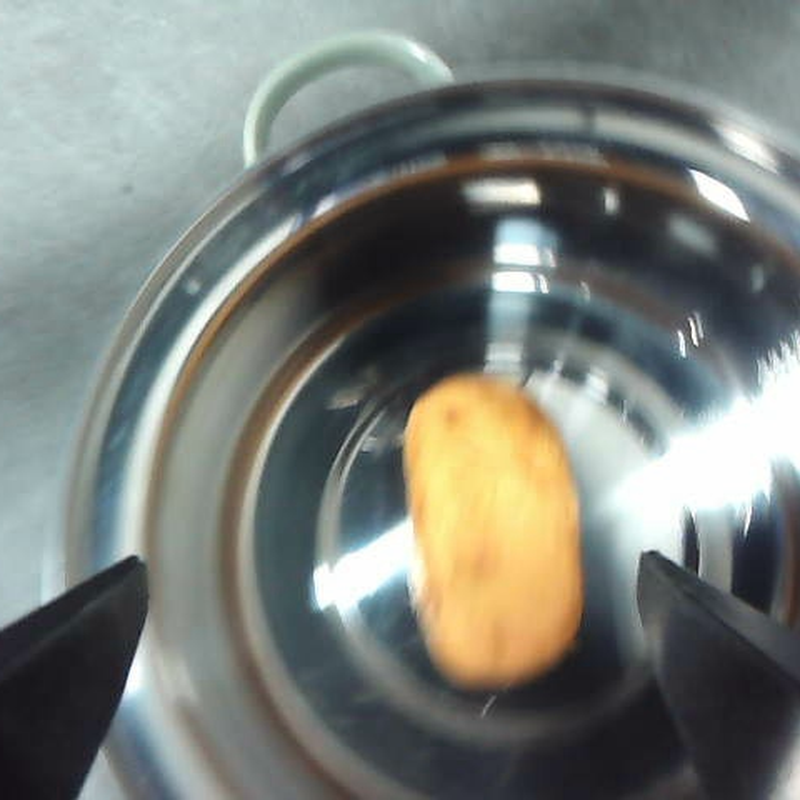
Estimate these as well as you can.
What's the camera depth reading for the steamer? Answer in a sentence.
That's 22.8 centimetres.

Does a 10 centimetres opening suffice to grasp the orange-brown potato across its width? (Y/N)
Y

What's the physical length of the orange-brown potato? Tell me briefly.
close to 9.4 centimetres

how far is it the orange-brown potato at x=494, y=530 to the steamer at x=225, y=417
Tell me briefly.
About 8.7 centimetres.

